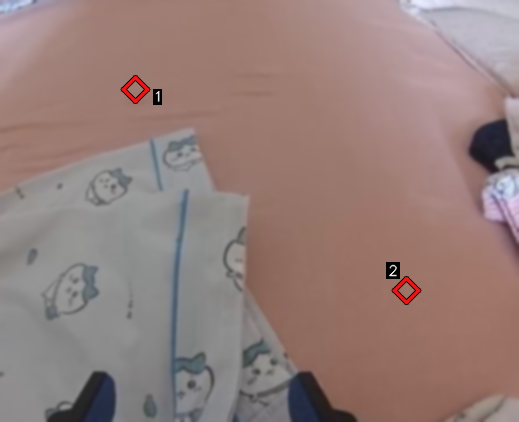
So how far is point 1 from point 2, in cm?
around 34.1 cm
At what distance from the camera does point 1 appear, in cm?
around 37.3 cm
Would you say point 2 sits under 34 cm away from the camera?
yes
